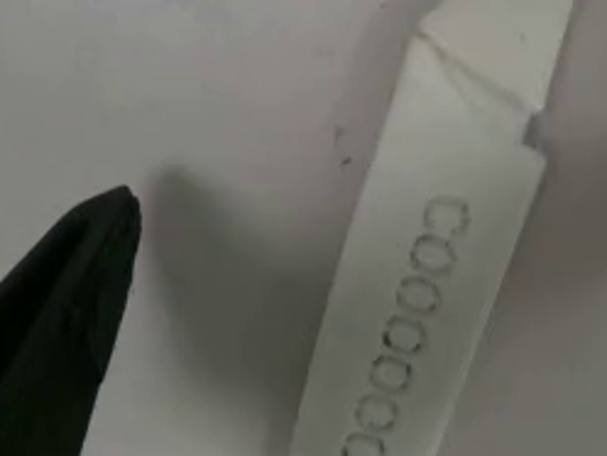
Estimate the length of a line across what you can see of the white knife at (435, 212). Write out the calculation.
Real size: about 2.6 cm
Edges: (365, 189), (514, 238)
Size in pixels = sqrt((514 - 365)^2 + (238 - 189)^2) = 157 px
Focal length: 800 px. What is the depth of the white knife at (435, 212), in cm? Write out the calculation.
Distance = focal length * real size / size in pixels = 800 * 2.6 / 157 = 13.2 cm
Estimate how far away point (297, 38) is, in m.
0.134
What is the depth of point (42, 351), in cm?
8.7
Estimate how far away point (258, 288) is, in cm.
14.3
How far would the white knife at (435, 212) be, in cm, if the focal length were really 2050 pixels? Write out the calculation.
Distance = focal length * real size / size in pixels = 2050 * 2.6 / 157 = 33.9 cm
